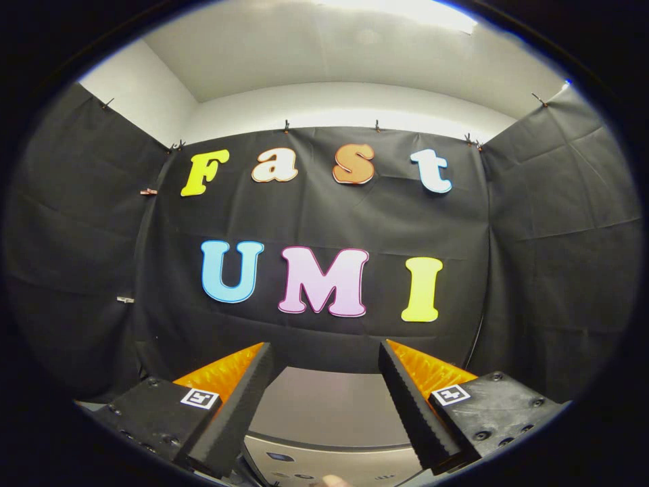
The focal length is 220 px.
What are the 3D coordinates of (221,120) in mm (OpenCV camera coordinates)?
(-795, -1106, 1323)

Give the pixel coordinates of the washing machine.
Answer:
(327, 419)

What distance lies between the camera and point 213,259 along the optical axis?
96.4 centimetres

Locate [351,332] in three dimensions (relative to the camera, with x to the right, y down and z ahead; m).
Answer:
(0.111, 0.411, 0.825)

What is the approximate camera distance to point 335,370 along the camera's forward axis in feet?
2.565

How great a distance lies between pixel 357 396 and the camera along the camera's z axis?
0.341 metres

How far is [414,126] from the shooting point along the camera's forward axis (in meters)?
1.101

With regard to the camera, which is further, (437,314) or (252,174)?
(252,174)

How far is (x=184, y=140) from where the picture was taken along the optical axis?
1311mm

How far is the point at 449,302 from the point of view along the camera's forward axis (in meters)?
0.813

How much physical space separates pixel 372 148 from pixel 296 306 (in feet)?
3.128

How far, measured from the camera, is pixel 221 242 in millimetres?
982

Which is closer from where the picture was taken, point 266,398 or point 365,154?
point 266,398

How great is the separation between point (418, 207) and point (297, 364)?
0.952m

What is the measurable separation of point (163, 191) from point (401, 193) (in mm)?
1403

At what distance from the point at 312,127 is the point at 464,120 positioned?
1095mm

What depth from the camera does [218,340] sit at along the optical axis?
2.815 ft

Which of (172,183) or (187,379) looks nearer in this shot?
(187,379)
